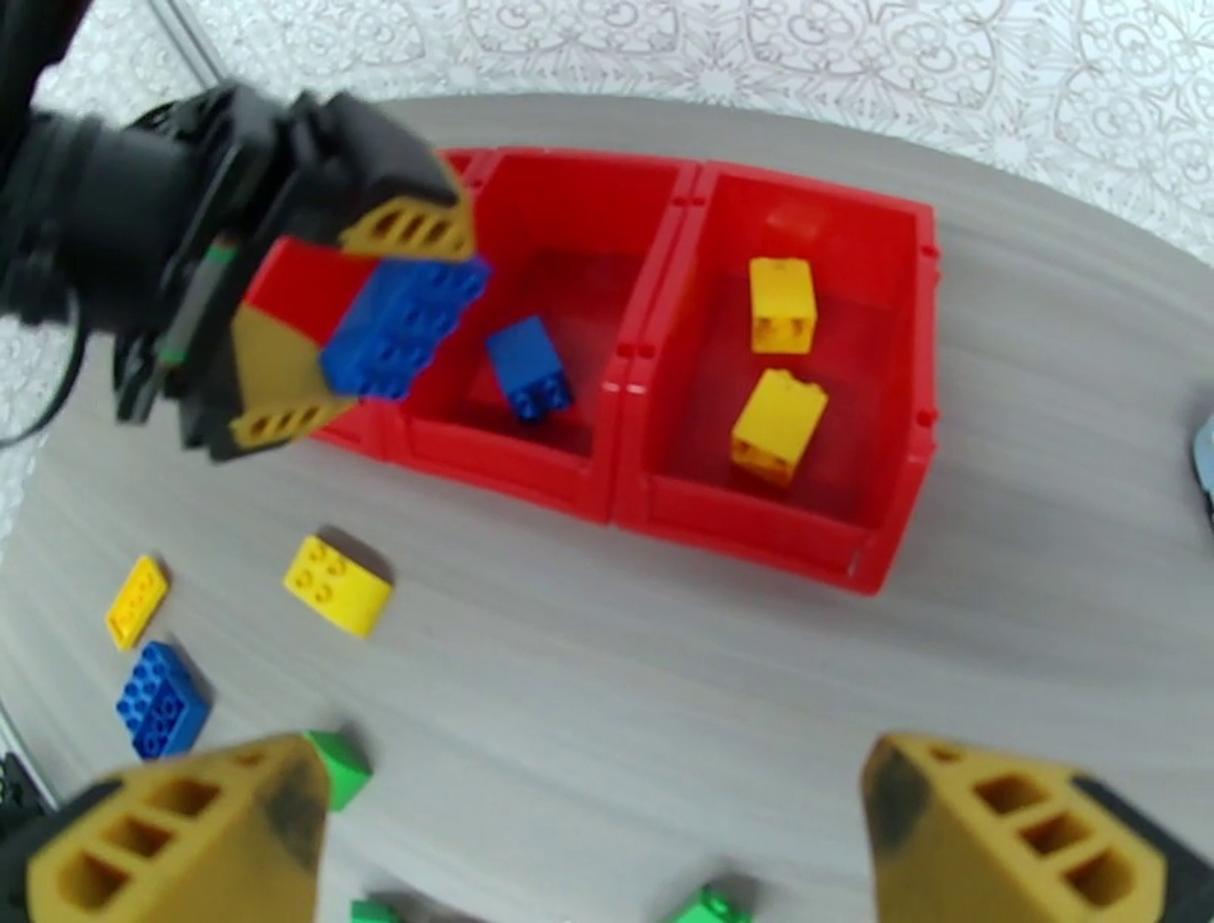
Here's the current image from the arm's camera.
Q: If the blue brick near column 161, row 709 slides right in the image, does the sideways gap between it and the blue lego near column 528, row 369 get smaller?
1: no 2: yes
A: 2
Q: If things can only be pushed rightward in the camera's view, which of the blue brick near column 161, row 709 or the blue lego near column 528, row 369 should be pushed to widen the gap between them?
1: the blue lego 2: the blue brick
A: 1
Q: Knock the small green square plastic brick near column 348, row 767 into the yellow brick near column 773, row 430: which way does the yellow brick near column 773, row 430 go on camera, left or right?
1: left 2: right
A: 2
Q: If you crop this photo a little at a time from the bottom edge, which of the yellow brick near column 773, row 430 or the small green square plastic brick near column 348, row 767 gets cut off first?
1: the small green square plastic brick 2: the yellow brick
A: 1
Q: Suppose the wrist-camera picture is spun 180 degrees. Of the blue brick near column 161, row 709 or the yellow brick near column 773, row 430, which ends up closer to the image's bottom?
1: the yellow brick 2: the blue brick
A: 1
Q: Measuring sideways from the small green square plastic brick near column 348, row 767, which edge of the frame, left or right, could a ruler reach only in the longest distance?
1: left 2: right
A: 2
